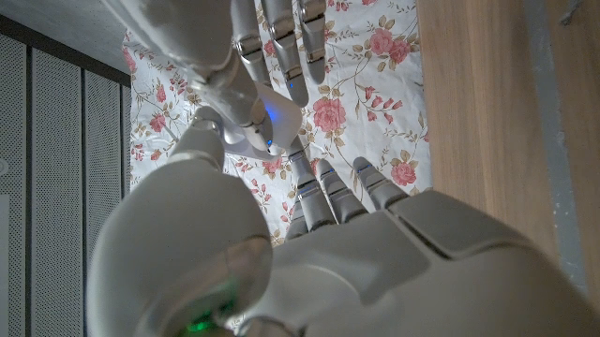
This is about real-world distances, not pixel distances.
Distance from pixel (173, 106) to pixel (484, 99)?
Around 72.2 cm, point to point.
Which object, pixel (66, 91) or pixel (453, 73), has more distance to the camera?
My answer is pixel (66, 91).
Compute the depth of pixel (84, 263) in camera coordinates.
108.9 cm or so.
